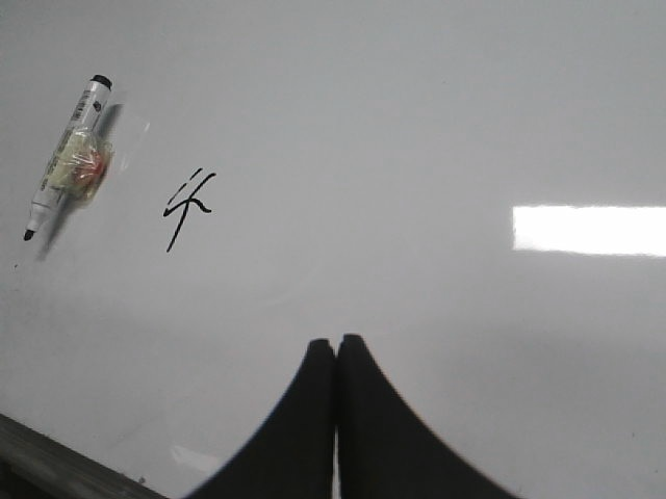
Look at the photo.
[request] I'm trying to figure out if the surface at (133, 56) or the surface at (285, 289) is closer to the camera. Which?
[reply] the surface at (285, 289)
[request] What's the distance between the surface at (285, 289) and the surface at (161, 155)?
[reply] 15.8 cm
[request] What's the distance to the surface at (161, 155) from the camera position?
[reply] 36.1 cm
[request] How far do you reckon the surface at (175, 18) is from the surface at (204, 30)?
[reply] 4.7 cm
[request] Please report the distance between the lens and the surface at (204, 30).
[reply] 40.8 cm
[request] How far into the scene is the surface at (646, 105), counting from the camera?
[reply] 23.1 cm
